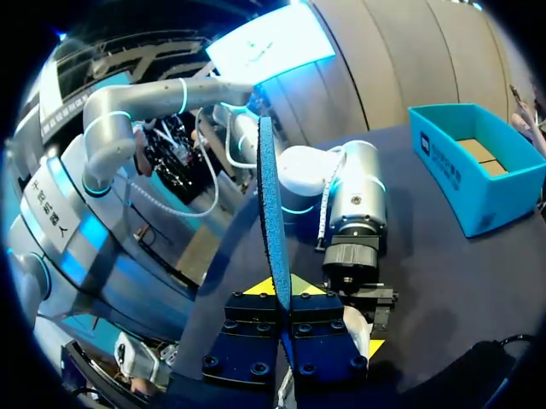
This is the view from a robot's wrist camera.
Input: For this image, determine the depth of point [351, 159].
a) 66.5 cm b) 30.2 cm
Output: b) 30.2 cm
Input: Is the insole near [271, 214] at less than 6 cm from the camera?
a) Yes b) No
Output: b) No
Input: how far the insole near [271, 214] from point [435, 216]
a) 17.5 cm b) 37.5 cm c) 173.6 cm d) 80.7 cm
Output: b) 37.5 cm
Input: Between point [208, 265] and point [192, 233], what's closest to the camera?
a) point [192, 233] b) point [208, 265]
Output: b) point [208, 265]
Input: How far from the camera would you say point [374, 178] is?
a) 52.0 cm b) 27.2 cm
Output: b) 27.2 cm
Input: What's the depth to point [299, 239]?
a) 9.9 cm b) 41.4 cm c) 16.0 cm d) 25.7 cm
Output: b) 41.4 cm
Input: Tell me: point [435, 216] or point [321, 63], which is nearer the camera?
a) point [435, 216] b) point [321, 63]
Output: a) point [435, 216]
